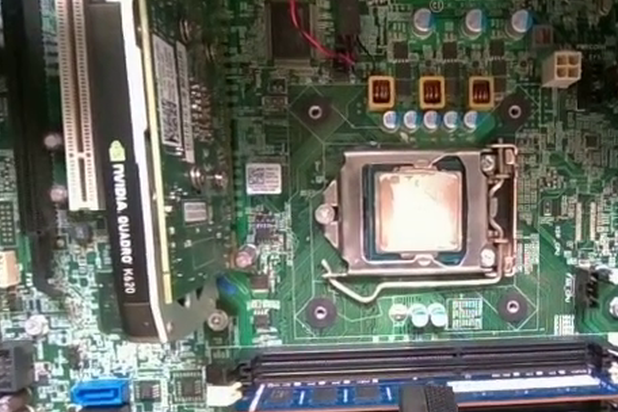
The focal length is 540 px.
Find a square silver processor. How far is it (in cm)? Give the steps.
Location: (419, 199)
Opposite edges: (376, 210), (461, 210)
Apparent size = 461 - 376 = 85 px
True size ~ 3.2 cm
Depth = focal length * true size / apparent size = 540 * 3.2 / 85 = 20.3 cm
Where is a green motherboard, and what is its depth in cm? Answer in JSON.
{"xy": [450, 91], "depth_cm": 19.9}
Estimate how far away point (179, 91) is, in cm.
14.2
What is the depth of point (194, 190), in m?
0.151
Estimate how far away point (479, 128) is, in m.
0.201
